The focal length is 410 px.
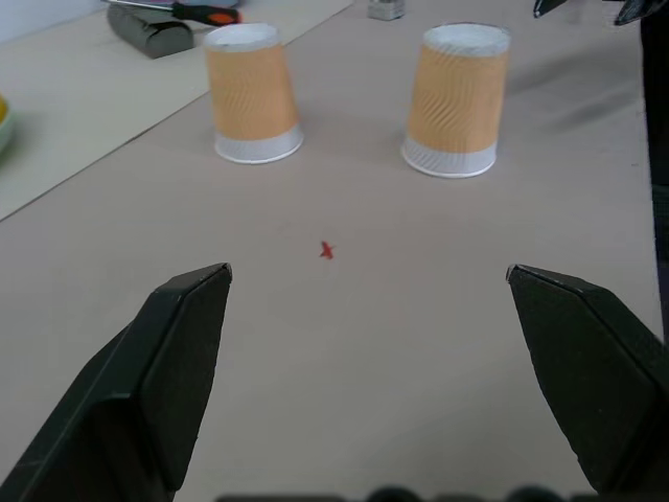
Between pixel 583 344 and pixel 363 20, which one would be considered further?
pixel 363 20

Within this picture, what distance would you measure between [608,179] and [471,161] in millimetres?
97

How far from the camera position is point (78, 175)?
32.6 centimetres

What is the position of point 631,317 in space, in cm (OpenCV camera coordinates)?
(5.1, 1.1, 7.0)

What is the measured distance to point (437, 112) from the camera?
278mm

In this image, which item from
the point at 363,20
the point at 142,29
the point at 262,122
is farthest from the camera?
the point at 363,20

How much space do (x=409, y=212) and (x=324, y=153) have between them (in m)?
0.098

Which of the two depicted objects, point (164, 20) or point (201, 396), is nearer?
point (201, 396)

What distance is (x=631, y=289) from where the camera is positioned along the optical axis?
21.5 centimetres

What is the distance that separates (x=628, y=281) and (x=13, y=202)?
41.1 centimetres

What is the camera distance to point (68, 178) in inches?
12.80

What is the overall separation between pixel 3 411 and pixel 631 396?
0.768 feet

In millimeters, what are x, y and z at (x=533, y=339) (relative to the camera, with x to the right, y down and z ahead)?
(44, 19, 91)

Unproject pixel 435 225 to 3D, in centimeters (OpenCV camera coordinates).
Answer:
(6.4, -1.8, 26.0)

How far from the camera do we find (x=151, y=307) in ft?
0.236

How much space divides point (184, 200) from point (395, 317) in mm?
177

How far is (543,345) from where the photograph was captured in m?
0.087

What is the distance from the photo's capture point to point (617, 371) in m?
0.066

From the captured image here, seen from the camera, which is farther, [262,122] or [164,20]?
[164,20]

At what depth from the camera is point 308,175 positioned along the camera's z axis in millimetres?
308

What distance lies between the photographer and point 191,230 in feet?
0.877

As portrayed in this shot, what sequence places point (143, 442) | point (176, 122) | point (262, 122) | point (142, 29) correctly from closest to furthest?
1. point (143, 442)
2. point (262, 122)
3. point (176, 122)
4. point (142, 29)

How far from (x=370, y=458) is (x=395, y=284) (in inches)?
3.64
